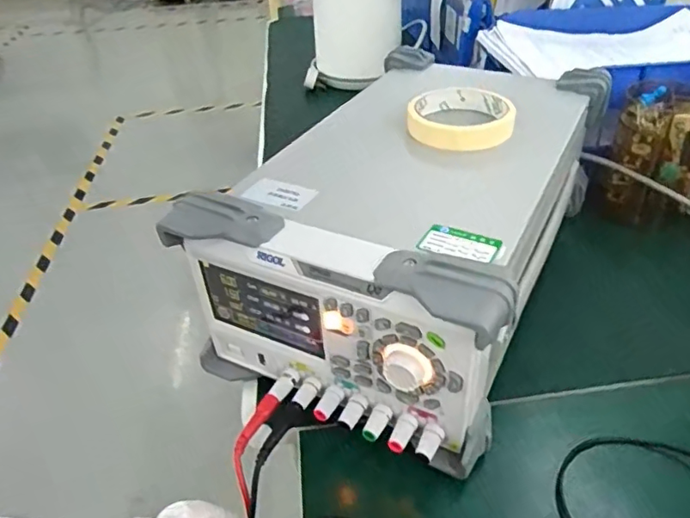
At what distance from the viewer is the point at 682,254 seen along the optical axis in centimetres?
60.2

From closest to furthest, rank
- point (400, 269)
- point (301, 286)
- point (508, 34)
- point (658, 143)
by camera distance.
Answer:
point (400, 269), point (301, 286), point (658, 143), point (508, 34)

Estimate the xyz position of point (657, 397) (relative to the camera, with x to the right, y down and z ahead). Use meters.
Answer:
(0.259, 0.114, 0.442)

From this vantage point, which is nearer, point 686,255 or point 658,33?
point 686,255

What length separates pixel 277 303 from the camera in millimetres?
388

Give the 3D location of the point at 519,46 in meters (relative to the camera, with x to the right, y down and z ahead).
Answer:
(0.246, -0.300, 0.771)

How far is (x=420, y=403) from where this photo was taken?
0.357 m

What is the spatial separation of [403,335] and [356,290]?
0.128 ft

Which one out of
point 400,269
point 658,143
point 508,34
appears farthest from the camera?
point 508,34

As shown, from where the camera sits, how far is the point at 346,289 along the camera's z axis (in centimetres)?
33.5

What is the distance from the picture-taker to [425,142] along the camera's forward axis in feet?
1.598

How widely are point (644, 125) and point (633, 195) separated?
8.3 centimetres

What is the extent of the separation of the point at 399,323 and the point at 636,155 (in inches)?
15.72

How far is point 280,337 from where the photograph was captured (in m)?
0.408

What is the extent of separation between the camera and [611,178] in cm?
60.7

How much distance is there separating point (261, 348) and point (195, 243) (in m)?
0.098

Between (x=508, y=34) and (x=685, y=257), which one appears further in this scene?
(x=508, y=34)

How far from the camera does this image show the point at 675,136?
1.835 feet

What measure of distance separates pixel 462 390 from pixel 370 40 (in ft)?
3.214

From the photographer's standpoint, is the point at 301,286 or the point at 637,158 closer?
the point at 301,286

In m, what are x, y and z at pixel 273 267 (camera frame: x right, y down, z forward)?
(-0.047, 0.006, 0.362)

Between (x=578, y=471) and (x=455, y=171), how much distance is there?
0.863 ft

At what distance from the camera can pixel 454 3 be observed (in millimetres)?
1025
